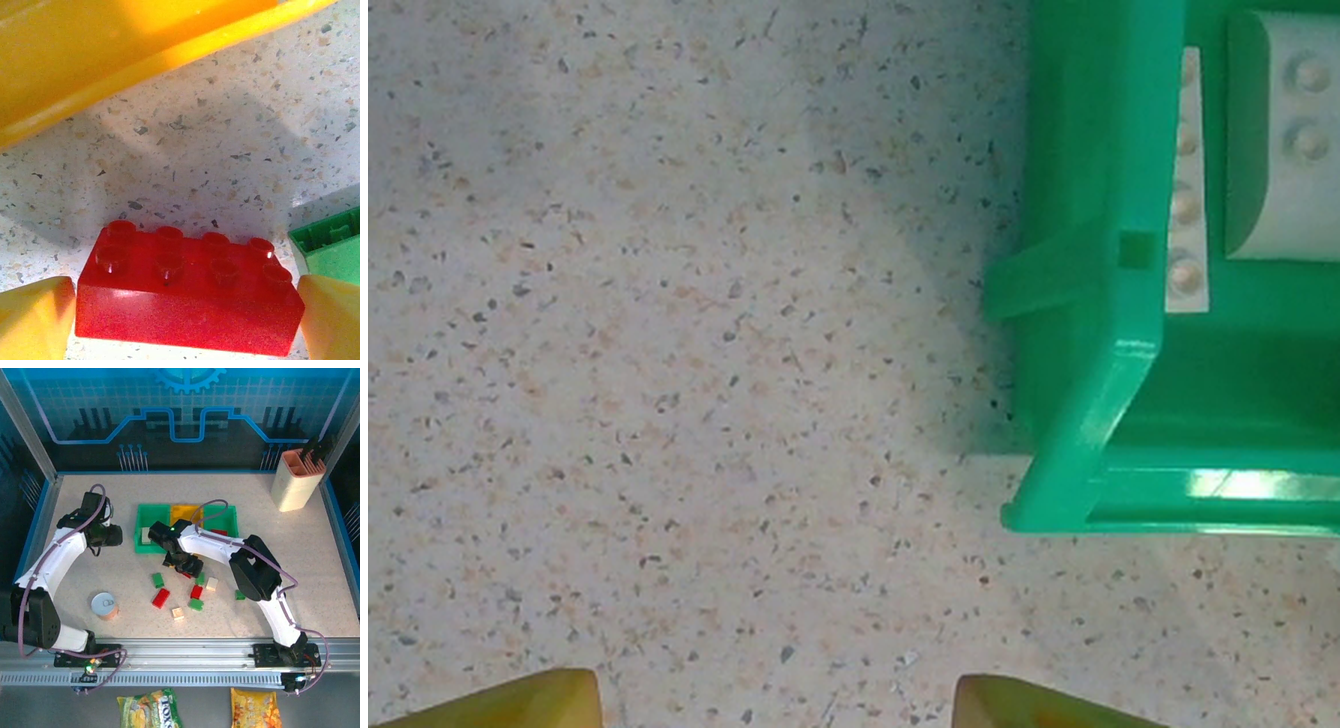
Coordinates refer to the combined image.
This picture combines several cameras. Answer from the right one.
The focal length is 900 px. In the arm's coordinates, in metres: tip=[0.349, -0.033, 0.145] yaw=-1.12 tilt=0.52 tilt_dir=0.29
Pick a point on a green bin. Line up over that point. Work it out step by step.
Green bin: pixel (1086, 258)
Spot straight below the gripper: (729, 548)
Gap right in the image ≈ 0.062 m
Gap up in the image ≈ 0.061 m
Image right, in the arm's axes = (cos(yaw), sin(yaw)) = (cos(-1.12), sin(-1.12)) = (0.436, -0.900)
Image up, in the arm's axes = (-sin(yaw), cos(yaw)) = (0.900, 0.436)
Move = gap right × image right + gap up × image up = 0.062 × (0.436, -0.900) + 0.061 × (0.900, 0.436) = (0.082, -0.029) m
Target = tip + move = (0.349, -0.033) + (0.082, -0.029) = (0.431, -0.062) m
Distance to move = √(0.082² + (-0.029)²) = 0.087 m
Lined up to begin with (within 0.02 m)? 0.087 ≥ 0.02, so no
